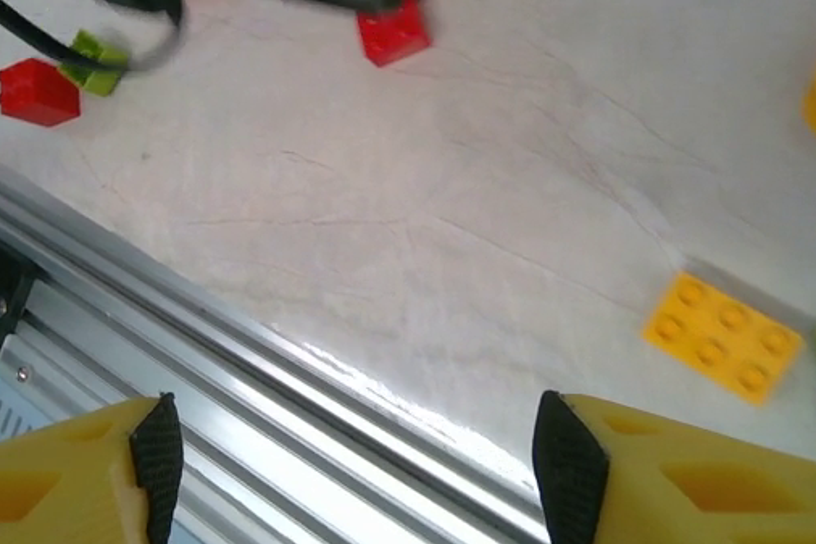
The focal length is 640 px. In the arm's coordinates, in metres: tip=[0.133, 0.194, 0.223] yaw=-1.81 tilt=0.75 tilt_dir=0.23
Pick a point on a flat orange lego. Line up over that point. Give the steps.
Flat orange lego: at (726, 338)
Where the gripper would land: (538, 351)
Offset right in the image ~ 0.074 m
Offset up in the image ~ 0.007 m
Image right, in the arm's axes = (cos(yaw), sin(yaw)) = (cos(-1.81), sin(-1.81)) = (-0.237, -0.972)
Image up, in the arm's axes = (-sin(yaw), cos(yaw)) = (0.972, -0.237)
Move = offset right * image right + offset up * image up = 0.074 * (-0.237, -0.972) + 0.007 * (0.972, -0.237) = (-0.011, -0.074) m
Target = tip + move = (0.133, 0.194) + (-0.011, -0.074) = (0.122, 0.120) m
Length of the move = sqrt((-0.011)**2 + (-0.074)**2) = 0.075 m
Lined up before moving (within 0.02 m)? 0.075 >= 0.02, so no
